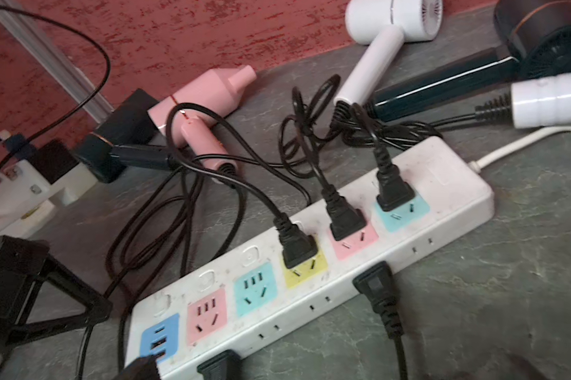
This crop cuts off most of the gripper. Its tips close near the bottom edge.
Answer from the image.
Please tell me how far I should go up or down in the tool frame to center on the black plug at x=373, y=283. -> down: 7.6 cm
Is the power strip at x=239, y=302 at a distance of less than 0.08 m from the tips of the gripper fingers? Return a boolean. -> false
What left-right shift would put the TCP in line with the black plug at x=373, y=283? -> right: 3.0 cm
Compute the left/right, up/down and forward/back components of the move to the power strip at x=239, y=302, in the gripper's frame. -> left: 6.8 cm / down: 10.4 cm / forward: 13.2 cm
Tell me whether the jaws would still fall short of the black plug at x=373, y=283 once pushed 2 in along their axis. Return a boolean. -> true
